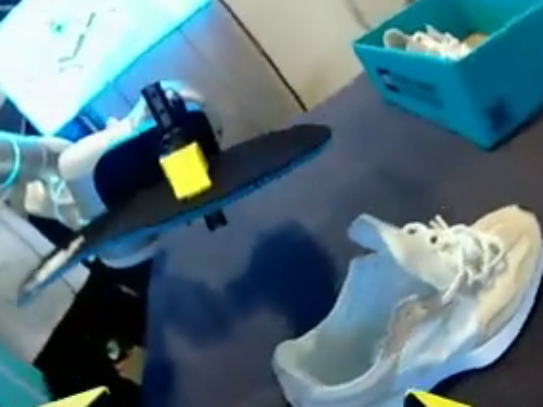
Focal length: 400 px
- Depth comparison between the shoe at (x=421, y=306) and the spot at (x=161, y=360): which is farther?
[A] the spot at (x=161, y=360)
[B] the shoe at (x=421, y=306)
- A
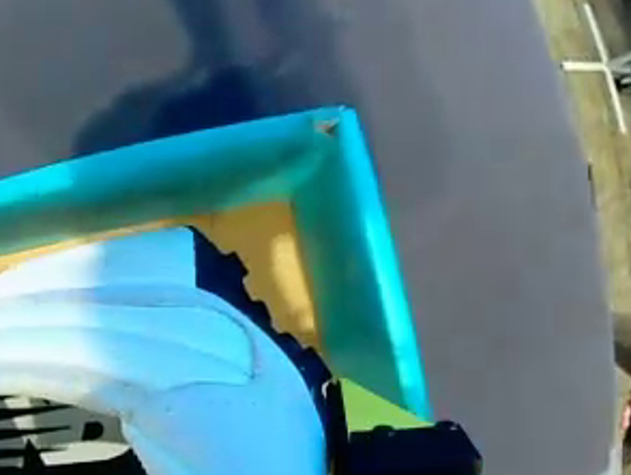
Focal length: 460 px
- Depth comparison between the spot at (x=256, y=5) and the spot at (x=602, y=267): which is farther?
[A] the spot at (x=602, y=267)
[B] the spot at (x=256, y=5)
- A
